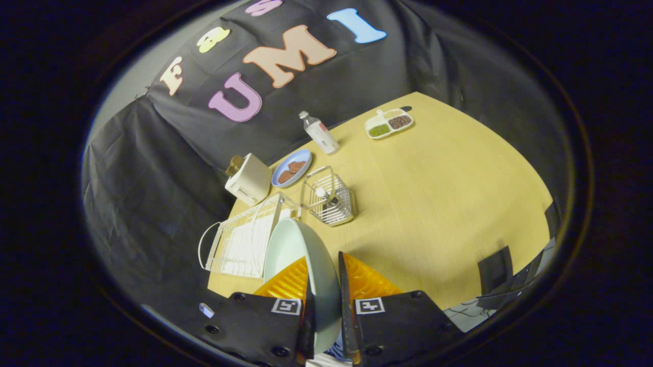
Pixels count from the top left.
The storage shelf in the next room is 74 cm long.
Q1. distance from camera to the spot near (250, 178), in millimetres? Answer in JSON.
A1. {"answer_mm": 628}

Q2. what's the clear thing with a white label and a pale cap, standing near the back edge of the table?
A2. It's a bottle.

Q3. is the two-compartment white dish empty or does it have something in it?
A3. It has something in both compartments, green in one and brownish in the other.

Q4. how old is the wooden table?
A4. can't tell from the photo

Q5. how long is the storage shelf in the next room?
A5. 74 cm

